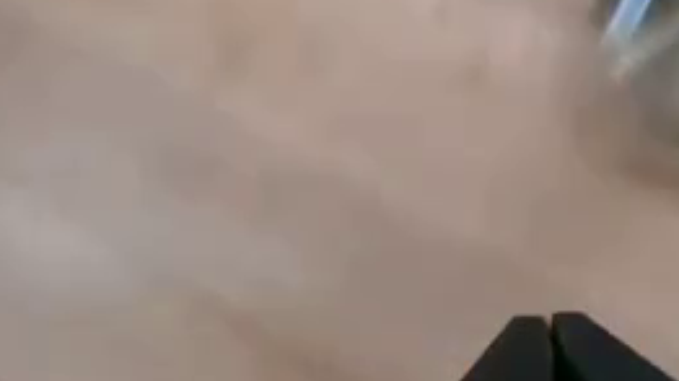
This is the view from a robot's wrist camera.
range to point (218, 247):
33.2 cm.
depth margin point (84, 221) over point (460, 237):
6.4 cm.
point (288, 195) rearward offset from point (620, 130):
4.3 cm.
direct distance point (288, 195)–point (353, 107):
4.2 cm.
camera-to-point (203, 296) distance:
32.9 cm.
